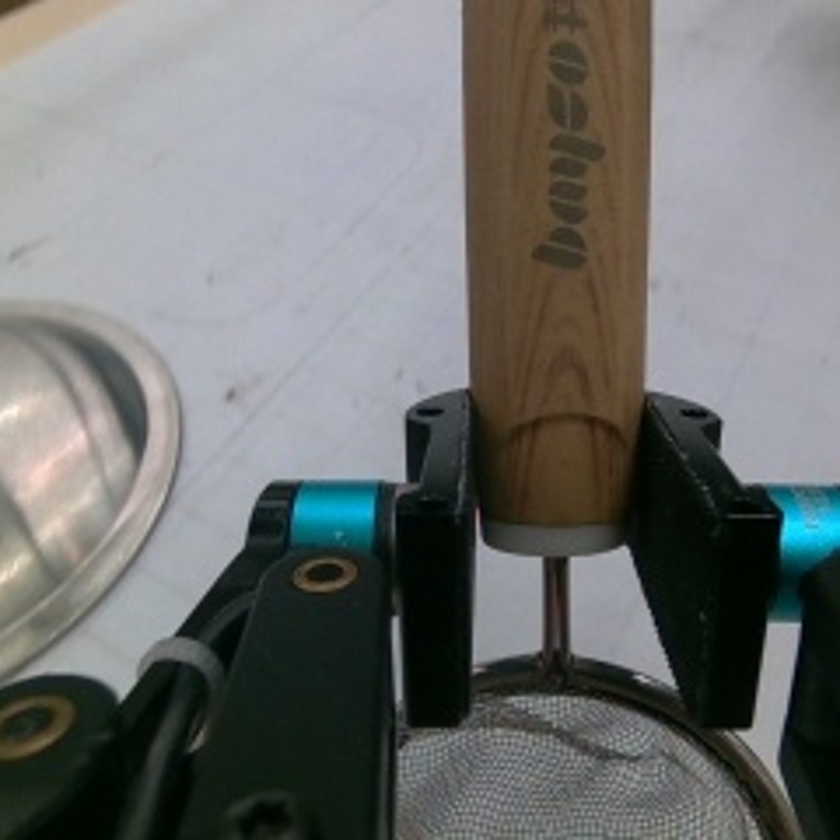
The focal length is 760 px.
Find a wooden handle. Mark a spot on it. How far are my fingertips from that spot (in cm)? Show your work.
Where the fingertips would meet: pixel (548, 470), depth ≈ 11.4 cm
Wooden handle: pixel (558, 54), depth ≈ 9.0 cm
Ahead = object depth − fingertip depth = 9.0 − 11.4 = -2.4 cm
Right of the fingertips ≈ -0.1 cm
Down from the fingertips ≈ -5.1 cm
Total distance = √(ahead² + right² + down²) = √((-2.4)² + (-0.1)² + (-5.1)²) = 5.6 cm
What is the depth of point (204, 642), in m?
0.068
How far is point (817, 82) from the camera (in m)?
0.361
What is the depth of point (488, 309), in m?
0.100
